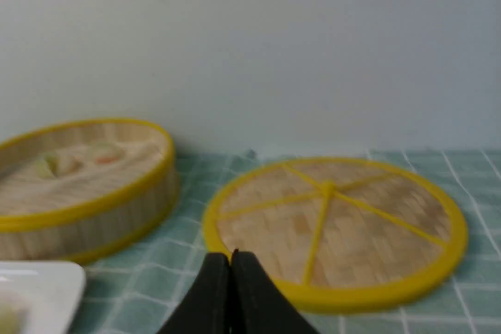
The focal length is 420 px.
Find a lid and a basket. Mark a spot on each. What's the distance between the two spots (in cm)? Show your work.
Lid: pixel (337, 232), depth ≈ 38.8 cm
Basket: pixel (63, 222), depth ≈ 39.5 cm
Difference in the image plane ≈ 25.4 cm
Depth difference = 39.5 − 38.8 = 0.7 cm
Distance = √(difference in the image plane² + depth difference²) = √(25.4² + 0.7²) = 25.4 cm
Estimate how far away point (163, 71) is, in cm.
57.2
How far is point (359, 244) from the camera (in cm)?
37.1
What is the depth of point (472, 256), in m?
0.37
